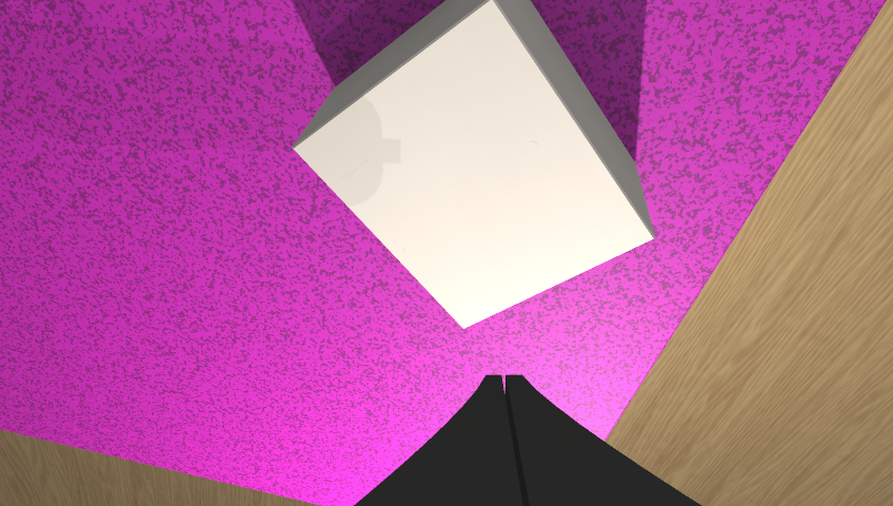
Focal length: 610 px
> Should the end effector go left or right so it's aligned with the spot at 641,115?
right
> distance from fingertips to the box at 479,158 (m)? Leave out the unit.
0.138
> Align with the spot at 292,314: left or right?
left
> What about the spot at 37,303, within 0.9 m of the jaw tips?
Yes
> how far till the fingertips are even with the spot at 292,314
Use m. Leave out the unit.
0.240
